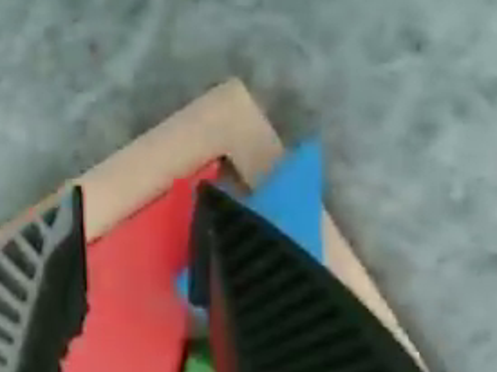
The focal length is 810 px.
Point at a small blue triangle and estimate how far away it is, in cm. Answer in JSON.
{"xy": [288, 197], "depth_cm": 14.0}
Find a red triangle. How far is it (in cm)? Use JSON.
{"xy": [123, 365], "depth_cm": 14.3}
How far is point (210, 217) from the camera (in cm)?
12.4
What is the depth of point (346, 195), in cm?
15.2
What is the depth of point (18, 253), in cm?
11.1
